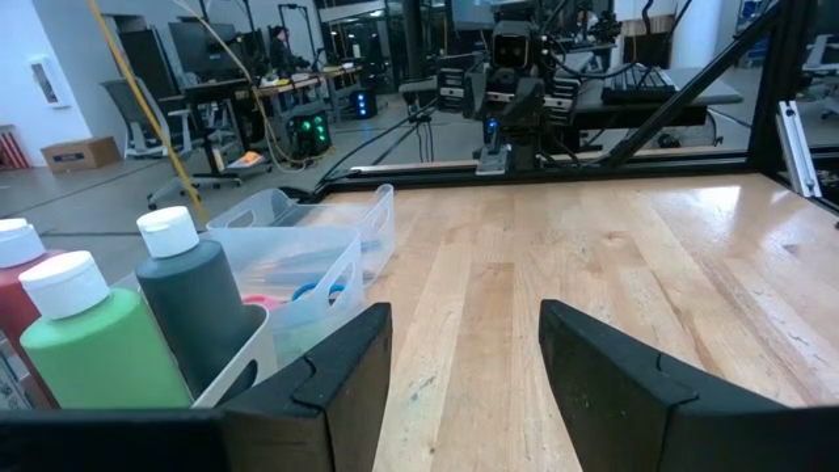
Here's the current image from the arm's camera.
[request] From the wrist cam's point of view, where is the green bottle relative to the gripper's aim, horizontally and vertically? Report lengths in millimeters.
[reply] left: 160 millimetres / down: 55 millimetres
